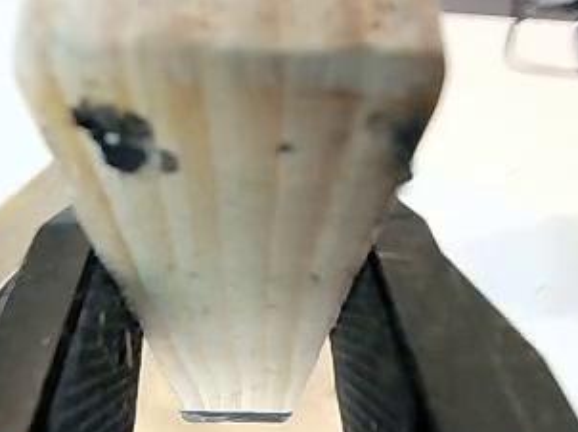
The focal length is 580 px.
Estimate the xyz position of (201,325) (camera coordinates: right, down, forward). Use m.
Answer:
(-0.012, 0.015, 0.078)

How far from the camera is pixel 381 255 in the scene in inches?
2.86

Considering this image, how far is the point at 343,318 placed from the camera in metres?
0.083

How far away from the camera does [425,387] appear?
0.198ft

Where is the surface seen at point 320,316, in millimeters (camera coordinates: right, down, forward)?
(4, 13, 77)

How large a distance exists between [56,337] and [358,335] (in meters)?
0.037

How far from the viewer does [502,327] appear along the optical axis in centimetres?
6.6

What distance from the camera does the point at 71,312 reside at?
0.061m

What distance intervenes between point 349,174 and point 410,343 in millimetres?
20

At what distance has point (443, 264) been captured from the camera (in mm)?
72

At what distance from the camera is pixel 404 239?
0.075 meters

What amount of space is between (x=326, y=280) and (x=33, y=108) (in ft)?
0.123

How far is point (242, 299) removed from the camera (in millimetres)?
72

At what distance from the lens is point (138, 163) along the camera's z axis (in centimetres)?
5.3

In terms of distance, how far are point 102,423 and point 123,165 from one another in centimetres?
3.3

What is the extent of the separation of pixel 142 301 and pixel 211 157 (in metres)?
0.028

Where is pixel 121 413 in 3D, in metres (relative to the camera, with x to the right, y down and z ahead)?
(-0.022, 0.025, 0.076)
